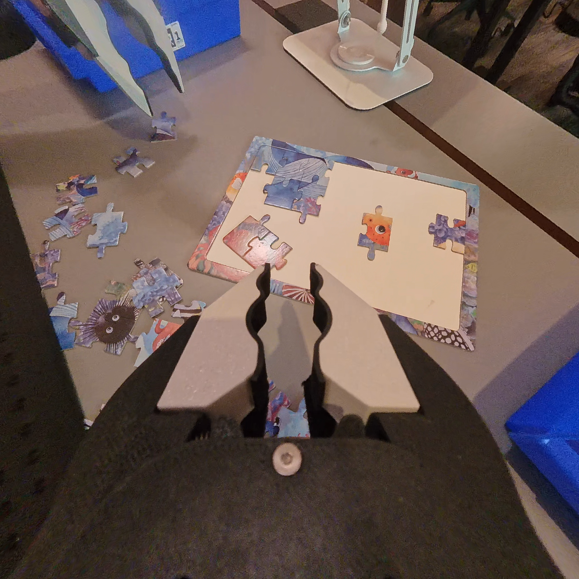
Q: Work out which of the spot at (121, 327) and the spot at (549, 577) is closer to the camera. Tell me briefly.
A: Looks like the spot at (549, 577).
Q: Let me know the depth of the spot at (180, 59). Tell me briefly.
A: Roughly 41.0 cm from the viewpoint.
Q: the spot at (150, 373) further from lens than the spot at (386, 276)
(Y/N)
A: N.
Q: Identify the one closer to the camera: the spot at (263, 59) or the spot at (386, 439). Tell me briefly.
A: Pretty sure it's the spot at (386, 439).
